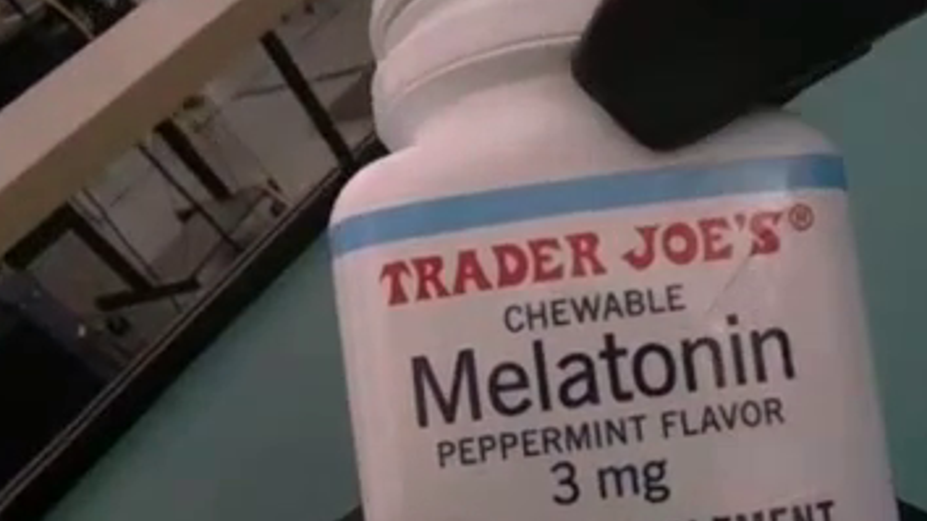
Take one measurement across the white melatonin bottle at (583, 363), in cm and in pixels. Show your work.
Physical size ≈ 4.7 cm
Edge pixels: (349, 395), (868, 326)
Size in pixels = √((868 − 349)² + (395 − 326)²) = 524 px
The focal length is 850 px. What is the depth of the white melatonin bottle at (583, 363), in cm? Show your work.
Distance = focal length × physical size / size in pixels = 850 × 4.7 / 524 = 7.6 cm
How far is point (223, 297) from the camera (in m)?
0.46
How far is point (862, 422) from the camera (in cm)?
7.5
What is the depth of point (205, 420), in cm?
40.0
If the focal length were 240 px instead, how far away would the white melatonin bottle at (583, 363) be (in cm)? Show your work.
Distance = focal length × physical size / size in pixels = 240 × 4.7 / 524 = 2.2 cm
